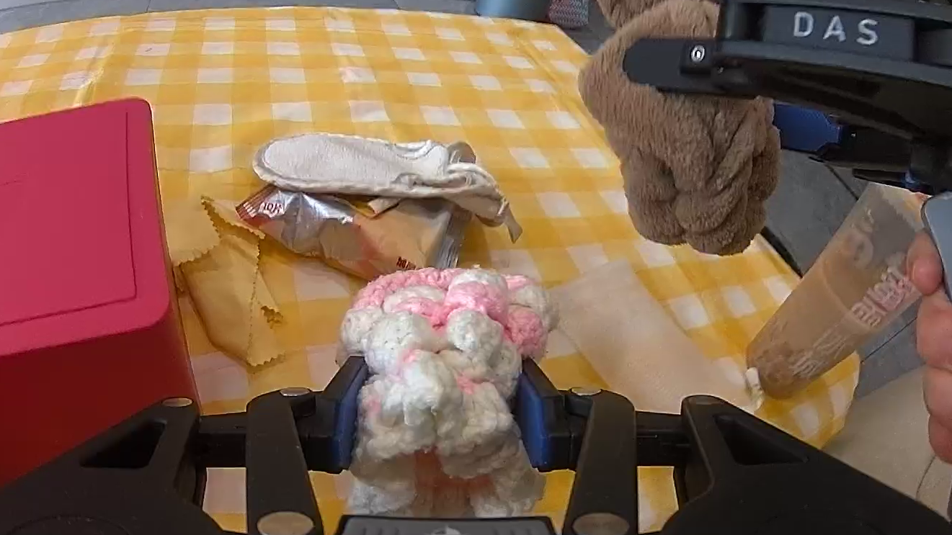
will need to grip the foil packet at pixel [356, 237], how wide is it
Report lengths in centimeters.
3.8 centimeters
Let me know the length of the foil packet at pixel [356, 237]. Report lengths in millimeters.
114 millimeters
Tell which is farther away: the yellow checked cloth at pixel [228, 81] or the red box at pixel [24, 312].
the yellow checked cloth
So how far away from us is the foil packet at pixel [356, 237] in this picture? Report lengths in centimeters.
27.2 centimeters
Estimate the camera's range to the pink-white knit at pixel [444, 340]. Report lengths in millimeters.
128 millimeters
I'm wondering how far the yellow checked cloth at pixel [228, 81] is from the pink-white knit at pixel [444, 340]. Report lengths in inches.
14.3 inches
